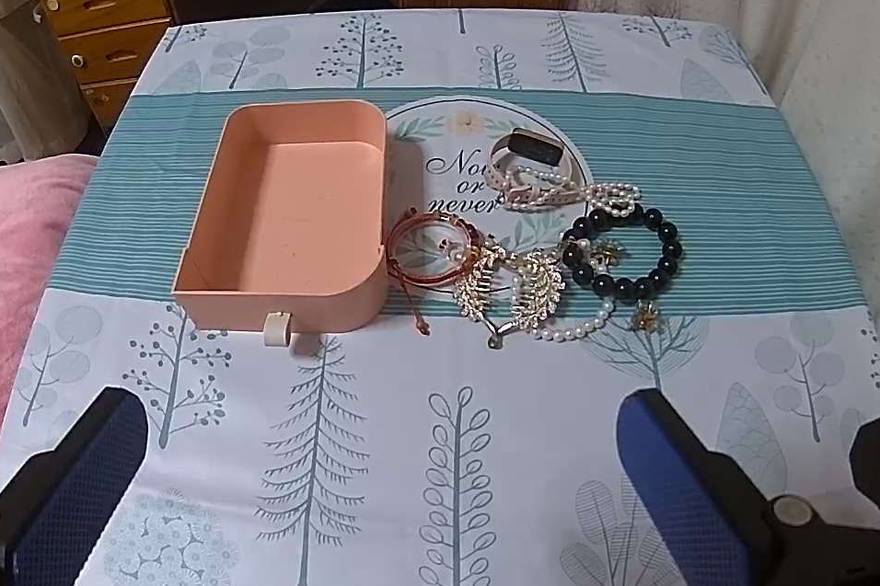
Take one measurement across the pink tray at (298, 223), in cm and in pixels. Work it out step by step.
Real size: about 13.9 cm
Edges: (194, 222), (383, 221)
Apparent size = sqrt((383 - 194)^2 + (222 - 221)^2) = 189 px
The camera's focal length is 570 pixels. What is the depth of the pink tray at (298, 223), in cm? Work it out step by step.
Distance = focal length * real size / apparent size = 570 * 13.9 / 189 = 41.9 cm
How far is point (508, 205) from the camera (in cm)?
42.0
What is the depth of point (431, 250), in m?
0.41
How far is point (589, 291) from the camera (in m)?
0.37
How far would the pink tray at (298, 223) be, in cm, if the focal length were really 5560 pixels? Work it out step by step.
Distance = focal length * real size / apparent size = 5560 * 13.9 / 189 = 408.9 cm
